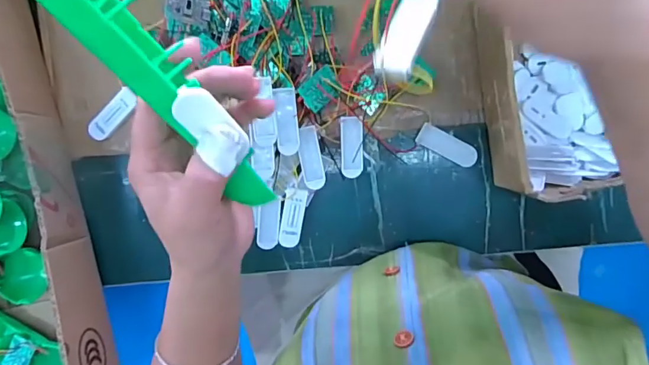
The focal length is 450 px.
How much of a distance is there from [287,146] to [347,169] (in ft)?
0.206

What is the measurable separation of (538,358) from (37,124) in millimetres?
420

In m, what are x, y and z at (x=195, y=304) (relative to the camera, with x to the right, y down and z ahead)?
(-0.080, 0.076, 0.278)

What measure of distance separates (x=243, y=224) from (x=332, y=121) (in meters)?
0.165

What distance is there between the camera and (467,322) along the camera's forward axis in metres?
0.268

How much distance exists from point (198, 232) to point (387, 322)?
0.459 ft

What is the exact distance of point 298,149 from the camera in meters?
0.401

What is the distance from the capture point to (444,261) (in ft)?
1.228

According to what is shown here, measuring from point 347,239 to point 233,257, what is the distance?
6.73 inches

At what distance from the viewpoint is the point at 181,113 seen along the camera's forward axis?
207 millimetres

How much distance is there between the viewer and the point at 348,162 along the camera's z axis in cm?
41.6

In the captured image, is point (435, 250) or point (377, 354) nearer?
point (377, 354)

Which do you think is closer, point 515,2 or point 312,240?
point 515,2

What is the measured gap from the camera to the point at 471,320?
0.879 ft

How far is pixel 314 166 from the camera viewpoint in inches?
16.13

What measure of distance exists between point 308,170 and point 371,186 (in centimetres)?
6.3

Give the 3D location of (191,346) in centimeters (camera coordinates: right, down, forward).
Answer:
(-8.9, 11.0, 29.9)

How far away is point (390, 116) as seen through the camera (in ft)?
1.352

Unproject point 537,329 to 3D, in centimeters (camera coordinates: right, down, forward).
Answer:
(11.8, 8.1, 24.7)

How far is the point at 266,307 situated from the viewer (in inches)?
20.42

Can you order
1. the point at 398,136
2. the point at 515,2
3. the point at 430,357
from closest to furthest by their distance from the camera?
the point at 515,2 → the point at 430,357 → the point at 398,136

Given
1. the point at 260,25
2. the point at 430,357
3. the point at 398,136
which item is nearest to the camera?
the point at 430,357

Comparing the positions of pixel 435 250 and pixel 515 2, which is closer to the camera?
pixel 515 2
